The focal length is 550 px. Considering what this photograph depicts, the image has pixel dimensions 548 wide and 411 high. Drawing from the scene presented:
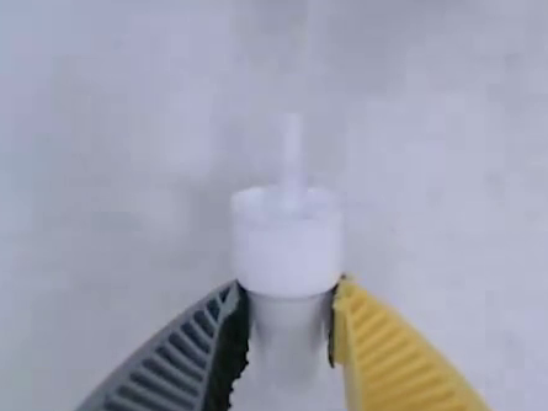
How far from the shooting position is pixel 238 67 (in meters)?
0.157

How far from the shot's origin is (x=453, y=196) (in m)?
0.148

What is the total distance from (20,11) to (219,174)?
80 millimetres

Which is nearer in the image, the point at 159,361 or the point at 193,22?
the point at 159,361

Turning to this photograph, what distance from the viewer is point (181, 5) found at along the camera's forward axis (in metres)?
0.159

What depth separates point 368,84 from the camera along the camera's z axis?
147 millimetres

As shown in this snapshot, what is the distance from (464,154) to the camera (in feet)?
0.474

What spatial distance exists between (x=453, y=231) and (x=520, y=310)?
2.9 centimetres

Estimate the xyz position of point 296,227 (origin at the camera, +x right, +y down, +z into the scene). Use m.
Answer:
(0.005, 0.005, 0.117)

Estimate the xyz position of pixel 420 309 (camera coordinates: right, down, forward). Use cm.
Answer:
(4.2, 3.0, 15.8)

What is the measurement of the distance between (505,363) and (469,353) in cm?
1.0

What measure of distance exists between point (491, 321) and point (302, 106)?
8.1cm

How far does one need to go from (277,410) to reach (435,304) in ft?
0.208

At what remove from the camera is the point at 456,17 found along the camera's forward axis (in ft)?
0.451

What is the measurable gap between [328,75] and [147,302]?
9.5 centimetres

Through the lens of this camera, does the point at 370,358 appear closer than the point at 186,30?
Yes

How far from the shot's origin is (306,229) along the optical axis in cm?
11.8

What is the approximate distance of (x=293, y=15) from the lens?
0.489 ft

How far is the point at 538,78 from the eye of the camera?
0.444 ft

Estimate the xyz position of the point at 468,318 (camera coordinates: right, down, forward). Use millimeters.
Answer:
(55, 32, 155)
